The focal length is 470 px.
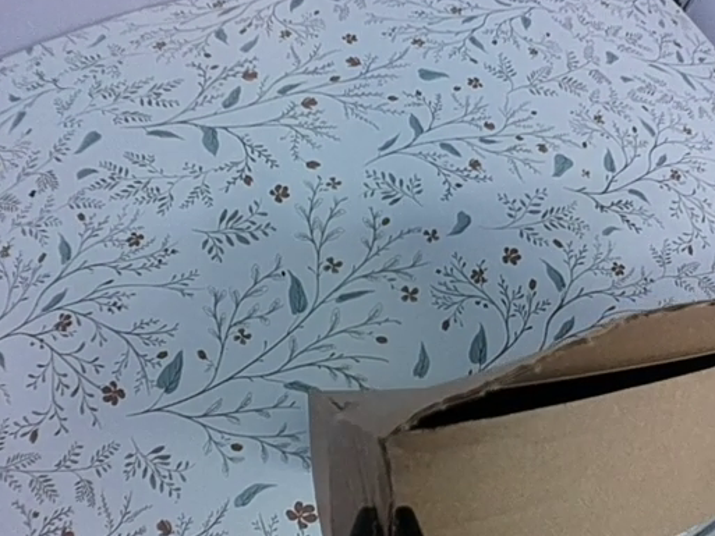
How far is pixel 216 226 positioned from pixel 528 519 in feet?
1.044

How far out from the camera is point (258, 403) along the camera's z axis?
319mm

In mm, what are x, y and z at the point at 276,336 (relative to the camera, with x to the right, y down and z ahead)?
(-59, 49, 339)

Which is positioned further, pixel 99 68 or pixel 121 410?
pixel 99 68

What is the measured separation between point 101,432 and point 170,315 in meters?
0.104

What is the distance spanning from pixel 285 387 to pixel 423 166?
0.725 ft

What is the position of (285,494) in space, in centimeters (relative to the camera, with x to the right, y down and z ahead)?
(-5.0, 15.2, 29.3)

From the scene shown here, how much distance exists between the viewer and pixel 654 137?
0.452m

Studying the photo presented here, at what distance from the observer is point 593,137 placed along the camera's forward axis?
1.449 feet

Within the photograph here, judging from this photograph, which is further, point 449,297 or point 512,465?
point 449,297

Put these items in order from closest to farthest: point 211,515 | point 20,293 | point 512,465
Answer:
point 512,465 → point 211,515 → point 20,293

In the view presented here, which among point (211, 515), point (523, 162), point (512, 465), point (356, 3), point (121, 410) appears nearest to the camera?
point (512, 465)

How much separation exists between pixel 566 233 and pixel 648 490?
11.33 inches

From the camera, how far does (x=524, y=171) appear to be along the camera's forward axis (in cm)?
41.4

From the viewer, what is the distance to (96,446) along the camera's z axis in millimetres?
296

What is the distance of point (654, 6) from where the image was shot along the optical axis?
0.587 metres

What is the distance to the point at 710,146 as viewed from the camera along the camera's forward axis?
0.458 meters

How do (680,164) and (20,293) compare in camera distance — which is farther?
(680,164)

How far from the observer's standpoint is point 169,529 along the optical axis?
27.7cm

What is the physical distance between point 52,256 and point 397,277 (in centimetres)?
29.7

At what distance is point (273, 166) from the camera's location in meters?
0.401

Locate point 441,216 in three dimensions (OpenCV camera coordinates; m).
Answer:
(0.069, -0.043, 0.388)
